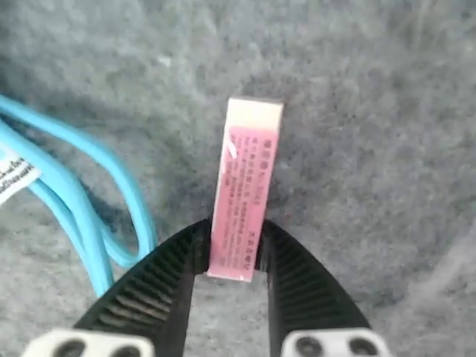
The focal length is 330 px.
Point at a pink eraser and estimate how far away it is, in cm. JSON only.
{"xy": [244, 198], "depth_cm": 10.7}
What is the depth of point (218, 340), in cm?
14.0
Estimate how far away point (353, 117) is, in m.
0.110
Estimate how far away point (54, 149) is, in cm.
11.7
